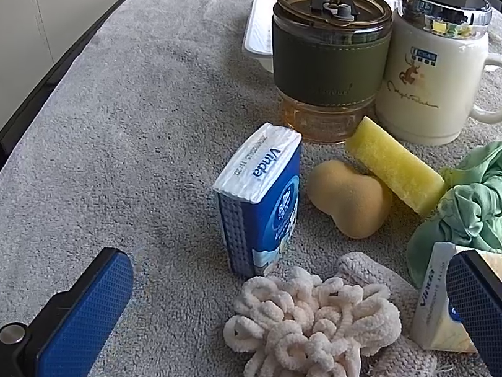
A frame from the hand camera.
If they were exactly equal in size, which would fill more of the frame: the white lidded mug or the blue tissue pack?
the blue tissue pack

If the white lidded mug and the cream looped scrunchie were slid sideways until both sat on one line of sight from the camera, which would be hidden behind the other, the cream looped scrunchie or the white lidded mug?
the white lidded mug

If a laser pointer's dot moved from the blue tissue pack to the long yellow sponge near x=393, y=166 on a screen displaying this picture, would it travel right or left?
right

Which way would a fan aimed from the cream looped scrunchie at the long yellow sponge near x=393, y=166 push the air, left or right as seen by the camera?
right

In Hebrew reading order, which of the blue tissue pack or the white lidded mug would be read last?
the blue tissue pack

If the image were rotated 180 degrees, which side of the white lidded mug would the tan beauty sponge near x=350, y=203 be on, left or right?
right

